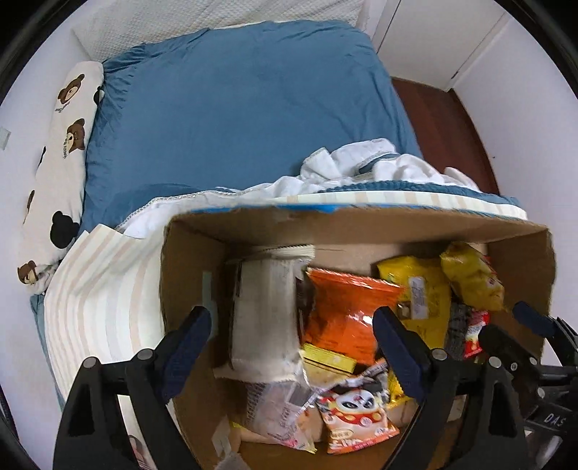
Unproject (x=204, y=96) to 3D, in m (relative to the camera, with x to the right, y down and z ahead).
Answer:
(-0.306, -0.527, 0.608)

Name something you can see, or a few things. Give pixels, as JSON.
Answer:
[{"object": "blue bedsheet", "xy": [246, 119]}, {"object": "bear-print pillow", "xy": [61, 174]}]

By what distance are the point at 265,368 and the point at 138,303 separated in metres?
0.149

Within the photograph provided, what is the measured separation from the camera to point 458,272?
149 mm

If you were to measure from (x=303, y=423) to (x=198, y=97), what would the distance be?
2.919 ft

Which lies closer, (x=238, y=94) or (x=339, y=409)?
(x=339, y=409)

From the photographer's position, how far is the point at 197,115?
595mm

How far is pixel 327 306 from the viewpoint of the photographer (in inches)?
6.61

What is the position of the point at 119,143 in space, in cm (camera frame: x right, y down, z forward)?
(-63.3, -37.8, 56.8)

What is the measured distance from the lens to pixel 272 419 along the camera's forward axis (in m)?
0.145

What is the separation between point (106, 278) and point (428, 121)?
6.126 feet

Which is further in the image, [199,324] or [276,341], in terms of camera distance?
[276,341]

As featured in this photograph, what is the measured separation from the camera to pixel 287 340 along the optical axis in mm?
148

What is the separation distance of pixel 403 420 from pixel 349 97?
90.3 cm

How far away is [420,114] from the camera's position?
122.1 centimetres

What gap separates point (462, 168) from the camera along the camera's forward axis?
3.912 ft

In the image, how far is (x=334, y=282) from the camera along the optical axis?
0.561ft

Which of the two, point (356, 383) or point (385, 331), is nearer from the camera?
point (385, 331)
